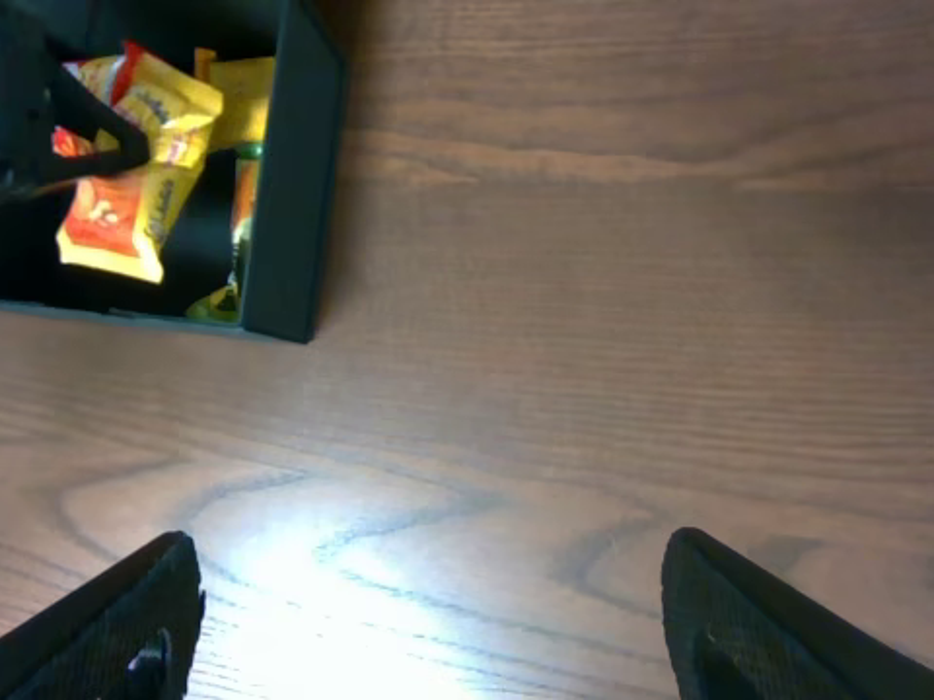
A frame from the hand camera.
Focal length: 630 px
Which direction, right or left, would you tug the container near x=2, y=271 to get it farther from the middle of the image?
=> left
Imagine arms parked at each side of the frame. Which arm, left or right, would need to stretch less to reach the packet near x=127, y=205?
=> left
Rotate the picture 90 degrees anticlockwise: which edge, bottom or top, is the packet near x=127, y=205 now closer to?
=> bottom
